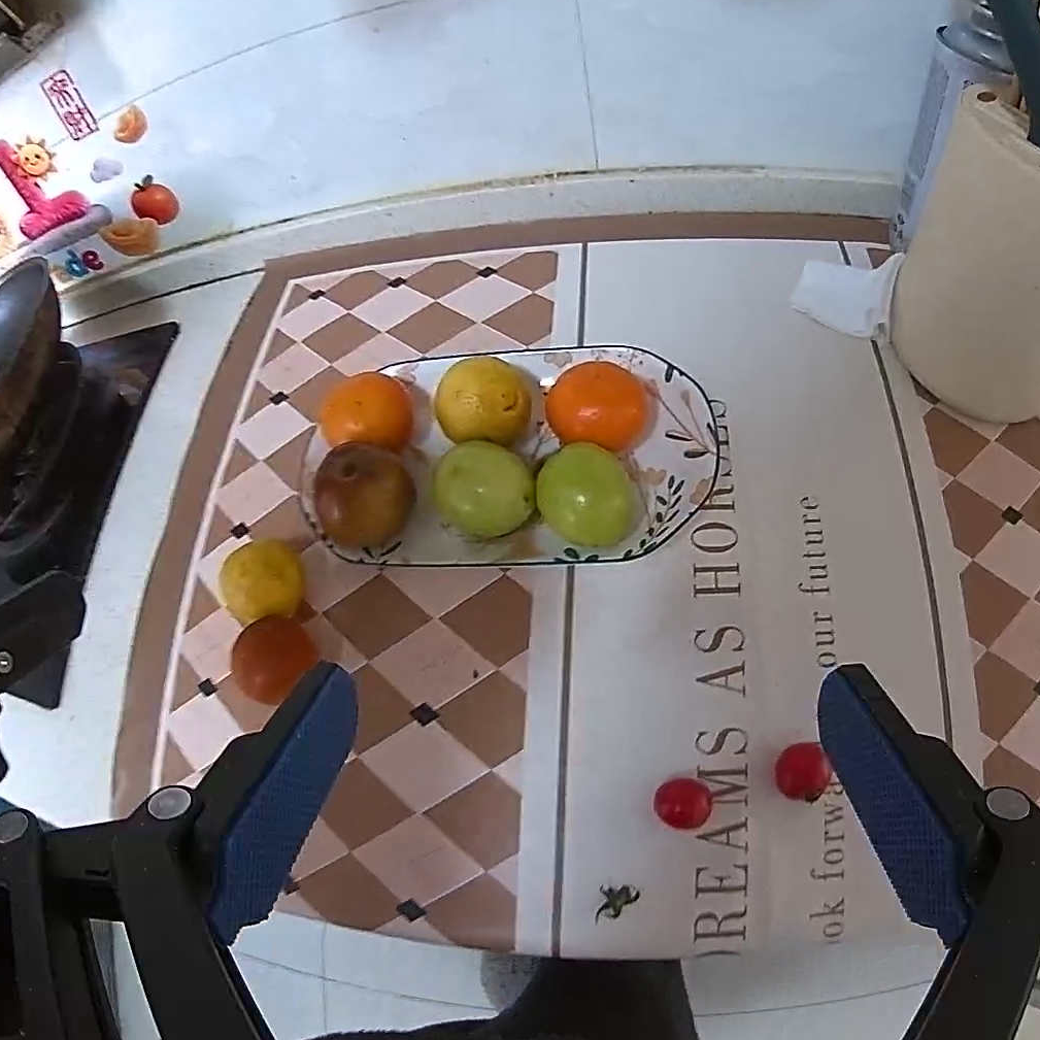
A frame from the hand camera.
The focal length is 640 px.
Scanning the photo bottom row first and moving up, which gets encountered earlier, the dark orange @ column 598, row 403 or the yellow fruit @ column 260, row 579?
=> the yellow fruit
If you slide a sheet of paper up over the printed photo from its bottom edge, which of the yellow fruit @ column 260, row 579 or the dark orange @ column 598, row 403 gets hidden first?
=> the yellow fruit
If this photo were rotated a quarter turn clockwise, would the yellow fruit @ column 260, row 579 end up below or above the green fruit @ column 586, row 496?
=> above
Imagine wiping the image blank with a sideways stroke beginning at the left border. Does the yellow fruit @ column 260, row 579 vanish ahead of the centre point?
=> yes
